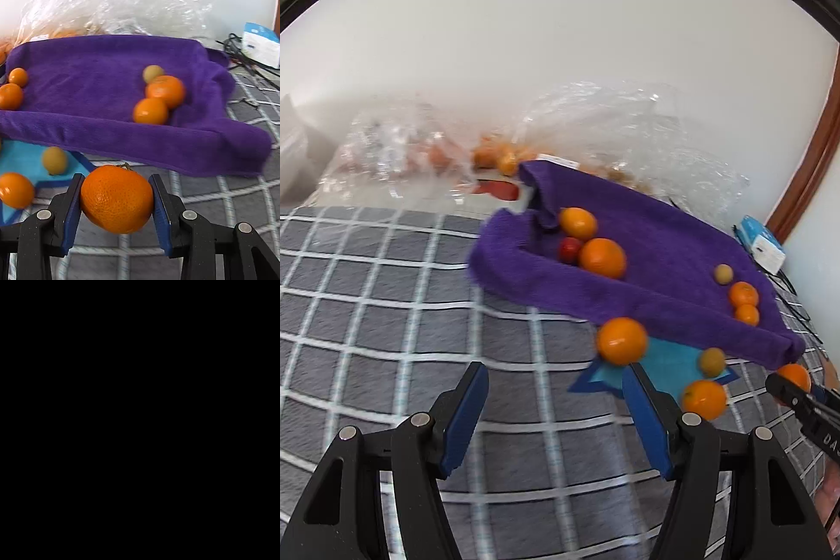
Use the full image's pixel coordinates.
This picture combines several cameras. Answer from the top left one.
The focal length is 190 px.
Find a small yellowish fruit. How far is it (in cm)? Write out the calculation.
Pixel: (152, 72)
Edge pixels: (142, 78), (161, 67)
Apparent span = sqrt((161 - 142)**2 + (78 - 67)**2) = 22 px
Actual span ~ 2.8 cm
Distance = focal length * actual span / apparent span = 190 * 2.8 / 22 = 24.2 cm
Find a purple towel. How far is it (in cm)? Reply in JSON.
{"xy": [101, 93], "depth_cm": 23.3}
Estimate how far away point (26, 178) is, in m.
0.145
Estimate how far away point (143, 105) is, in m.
0.177
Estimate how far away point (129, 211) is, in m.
0.085
